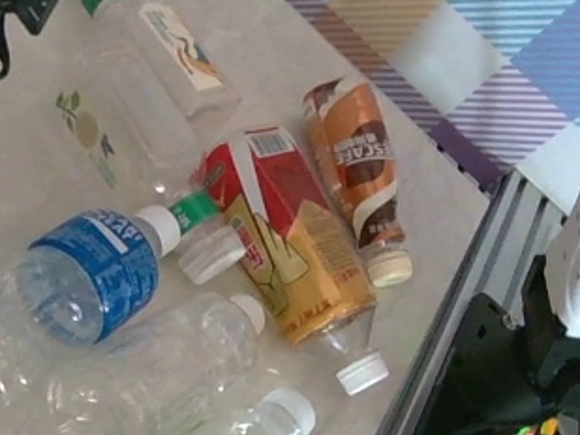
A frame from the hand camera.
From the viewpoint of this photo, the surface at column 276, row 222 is 0.469 m away.
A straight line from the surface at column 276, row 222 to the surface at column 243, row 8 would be 0.295 m long.
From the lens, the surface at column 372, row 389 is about 0.520 m away.
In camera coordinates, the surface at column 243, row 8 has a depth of 0.687 m.
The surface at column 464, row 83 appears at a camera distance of 0.789 m.
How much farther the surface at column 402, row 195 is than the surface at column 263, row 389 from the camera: 0.205 m.
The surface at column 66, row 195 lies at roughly 0.455 m from the camera.
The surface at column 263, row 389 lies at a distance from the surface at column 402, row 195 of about 0.267 m.
